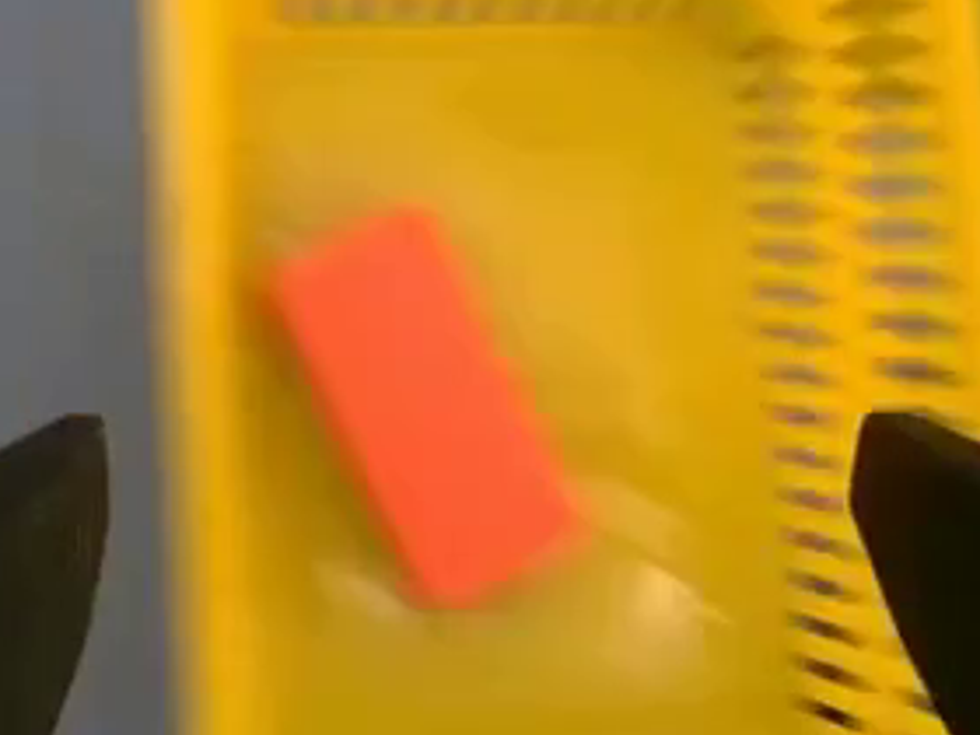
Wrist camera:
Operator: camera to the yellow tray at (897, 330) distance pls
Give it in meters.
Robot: I'd estimate 0.176m.
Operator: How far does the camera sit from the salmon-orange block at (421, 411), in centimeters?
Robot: Estimated at 16.4cm.
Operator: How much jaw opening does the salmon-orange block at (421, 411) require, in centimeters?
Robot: Roughly 2.8cm.
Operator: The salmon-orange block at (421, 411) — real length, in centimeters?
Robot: I'd guess 5.7cm.
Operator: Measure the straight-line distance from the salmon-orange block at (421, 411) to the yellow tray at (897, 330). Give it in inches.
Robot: Best guess: 3.0in.
